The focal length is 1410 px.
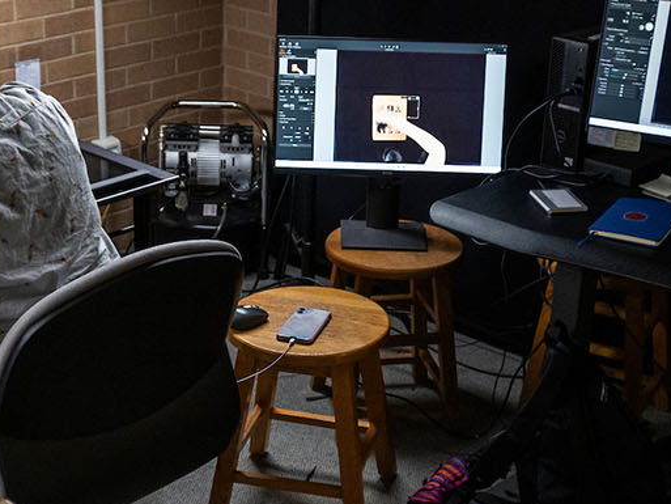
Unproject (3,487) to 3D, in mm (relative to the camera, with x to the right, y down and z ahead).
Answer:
(-487, 347, 2117)

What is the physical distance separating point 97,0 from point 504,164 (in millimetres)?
1335

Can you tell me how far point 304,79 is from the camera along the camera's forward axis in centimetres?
329

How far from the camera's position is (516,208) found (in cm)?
292

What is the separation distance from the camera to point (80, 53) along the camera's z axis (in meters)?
4.11

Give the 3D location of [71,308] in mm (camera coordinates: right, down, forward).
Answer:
(-353, 76, 1924)

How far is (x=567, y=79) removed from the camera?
10.1 ft

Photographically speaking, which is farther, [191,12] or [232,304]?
[191,12]

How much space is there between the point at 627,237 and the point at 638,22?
0.46 metres

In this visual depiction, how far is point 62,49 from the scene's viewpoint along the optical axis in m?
4.06

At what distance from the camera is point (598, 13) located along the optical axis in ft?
11.1

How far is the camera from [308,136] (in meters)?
3.33

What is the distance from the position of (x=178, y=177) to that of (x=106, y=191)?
38 centimetres

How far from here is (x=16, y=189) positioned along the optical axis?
85.5 inches

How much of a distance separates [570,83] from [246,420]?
1.03 m

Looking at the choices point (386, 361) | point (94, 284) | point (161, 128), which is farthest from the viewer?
point (161, 128)

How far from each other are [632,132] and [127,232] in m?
1.82

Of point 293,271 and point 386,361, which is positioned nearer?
point 386,361

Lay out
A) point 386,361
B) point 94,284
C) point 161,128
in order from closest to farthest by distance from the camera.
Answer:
point 94,284, point 386,361, point 161,128

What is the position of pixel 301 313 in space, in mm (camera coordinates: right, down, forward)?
(-64, 121, 2793)

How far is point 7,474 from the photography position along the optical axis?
209 cm

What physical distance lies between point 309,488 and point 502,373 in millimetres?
1014

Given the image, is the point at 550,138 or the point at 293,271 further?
the point at 293,271
